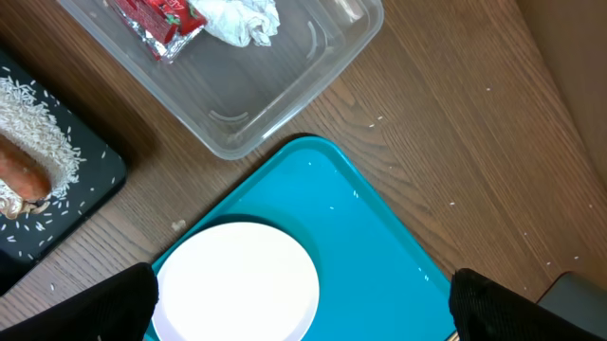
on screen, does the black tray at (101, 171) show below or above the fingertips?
Above
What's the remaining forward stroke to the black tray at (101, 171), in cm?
Around 19.7 centimeters
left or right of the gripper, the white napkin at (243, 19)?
Left
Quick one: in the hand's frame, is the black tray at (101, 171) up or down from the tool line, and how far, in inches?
2.3 inches down
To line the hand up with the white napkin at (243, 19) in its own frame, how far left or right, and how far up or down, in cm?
5.6 centimeters left / 7.4 centimeters up
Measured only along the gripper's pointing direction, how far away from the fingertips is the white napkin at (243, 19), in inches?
Around 9.4 inches
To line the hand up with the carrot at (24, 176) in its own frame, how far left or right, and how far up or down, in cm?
25.5 centimeters left / 5.3 centimeters down
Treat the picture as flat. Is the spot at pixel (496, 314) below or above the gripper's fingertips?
Below
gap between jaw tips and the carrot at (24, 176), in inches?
Around 12.3 inches
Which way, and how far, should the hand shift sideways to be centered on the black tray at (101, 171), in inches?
7.8 inches left
